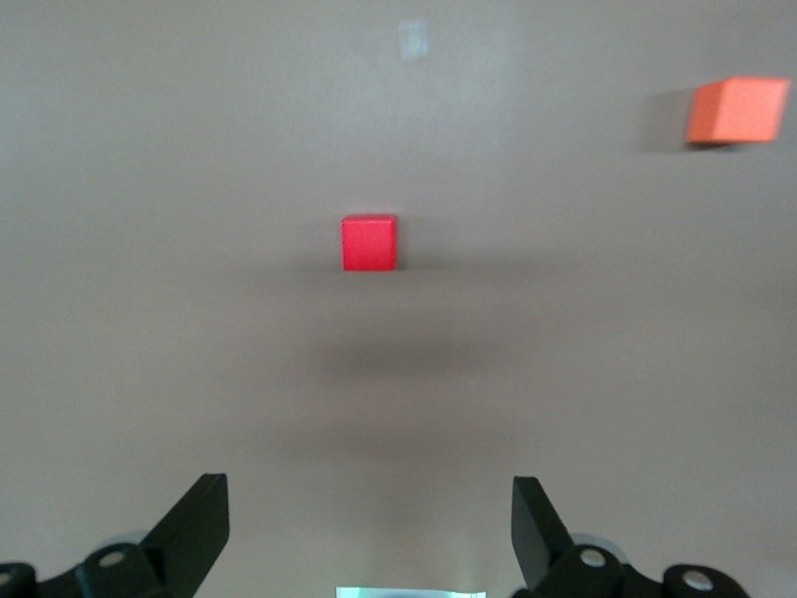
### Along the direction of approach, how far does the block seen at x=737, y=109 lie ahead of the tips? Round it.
About 26 cm

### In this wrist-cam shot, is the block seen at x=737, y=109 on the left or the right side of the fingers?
Right

